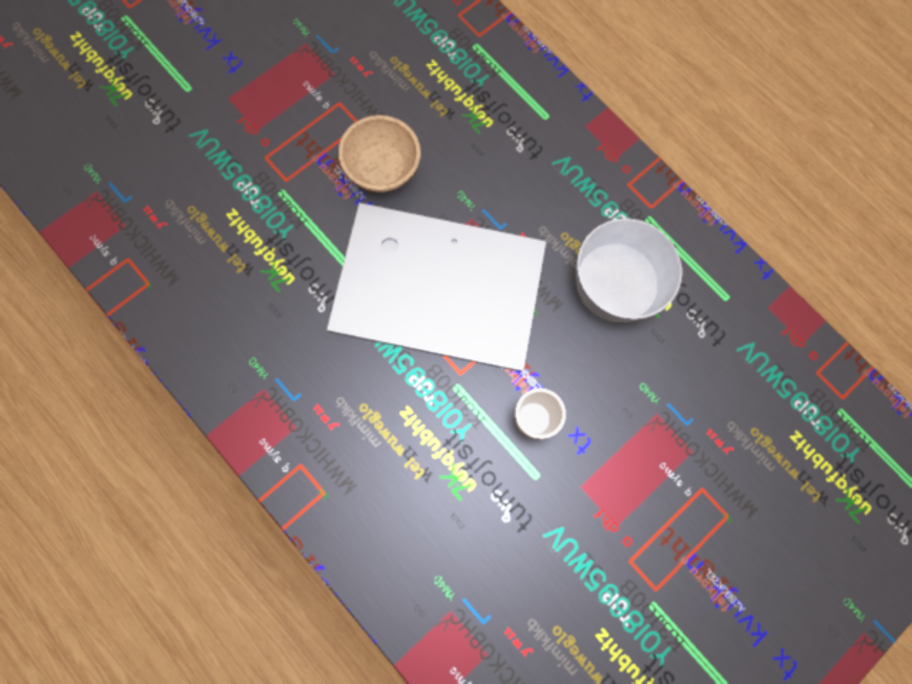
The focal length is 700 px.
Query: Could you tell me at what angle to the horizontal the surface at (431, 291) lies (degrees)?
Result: 0
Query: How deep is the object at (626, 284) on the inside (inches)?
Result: 2
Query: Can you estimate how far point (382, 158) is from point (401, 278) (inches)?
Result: 6
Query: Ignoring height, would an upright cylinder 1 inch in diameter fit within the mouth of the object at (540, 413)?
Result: Yes.
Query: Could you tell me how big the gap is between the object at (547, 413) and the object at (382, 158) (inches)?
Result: 11
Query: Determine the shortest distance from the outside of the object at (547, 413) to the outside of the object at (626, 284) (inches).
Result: 4
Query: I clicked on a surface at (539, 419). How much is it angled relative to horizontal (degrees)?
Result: 1
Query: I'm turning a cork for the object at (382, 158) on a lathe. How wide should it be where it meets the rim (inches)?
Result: 3
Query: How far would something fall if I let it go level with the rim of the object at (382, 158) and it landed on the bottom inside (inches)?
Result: 1
